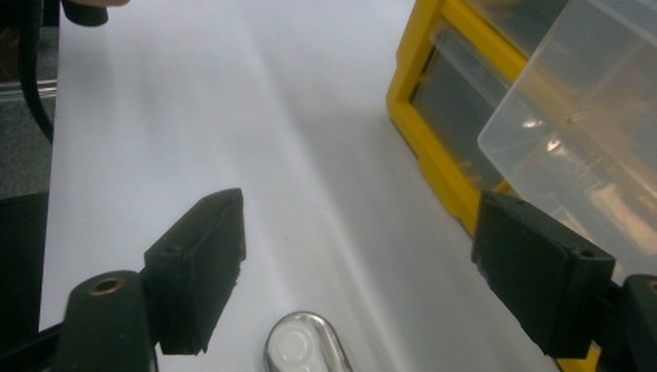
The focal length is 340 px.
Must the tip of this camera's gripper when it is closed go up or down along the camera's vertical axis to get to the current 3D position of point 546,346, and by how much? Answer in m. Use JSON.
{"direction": "down", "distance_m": 0.028}

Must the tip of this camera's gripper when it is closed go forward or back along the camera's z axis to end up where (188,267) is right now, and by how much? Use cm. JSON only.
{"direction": "back", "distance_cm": 4.7}

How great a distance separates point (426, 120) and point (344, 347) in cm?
19.7

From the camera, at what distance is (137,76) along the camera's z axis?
0.984ft

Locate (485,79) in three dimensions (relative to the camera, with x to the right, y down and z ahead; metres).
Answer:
(0.103, -0.069, 0.219)

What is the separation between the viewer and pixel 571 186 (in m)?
0.182

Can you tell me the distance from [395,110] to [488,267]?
0.774ft

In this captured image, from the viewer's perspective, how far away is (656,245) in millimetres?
154

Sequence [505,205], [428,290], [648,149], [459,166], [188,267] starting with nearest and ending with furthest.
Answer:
[188,267] < [505,205] < [648,149] < [428,290] < [459,166]

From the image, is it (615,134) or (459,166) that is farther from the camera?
(459,166)

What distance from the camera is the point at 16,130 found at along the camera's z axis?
1.012 m

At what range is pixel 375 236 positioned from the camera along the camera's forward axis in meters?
0.249

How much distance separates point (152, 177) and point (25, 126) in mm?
1135

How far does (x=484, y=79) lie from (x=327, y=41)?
223 millimetres

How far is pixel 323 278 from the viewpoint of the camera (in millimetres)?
222

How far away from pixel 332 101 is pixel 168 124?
0.149 meters

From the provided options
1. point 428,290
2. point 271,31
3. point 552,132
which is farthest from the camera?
point 271,31

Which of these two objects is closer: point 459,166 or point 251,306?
point 251,306

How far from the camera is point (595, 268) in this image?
66 mm

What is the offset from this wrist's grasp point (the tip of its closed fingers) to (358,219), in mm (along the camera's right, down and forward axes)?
(14, 19, 142)

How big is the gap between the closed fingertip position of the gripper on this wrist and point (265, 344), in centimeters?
11.4

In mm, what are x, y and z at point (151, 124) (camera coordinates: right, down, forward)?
(-143, -49, 271)

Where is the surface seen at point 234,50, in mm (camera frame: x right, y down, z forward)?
(-97, -141, 348)

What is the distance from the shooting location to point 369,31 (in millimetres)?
420

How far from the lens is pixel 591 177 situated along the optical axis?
17.3 cm

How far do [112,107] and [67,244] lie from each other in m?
0.122

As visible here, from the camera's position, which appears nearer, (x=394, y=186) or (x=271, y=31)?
(x=394, y=186)
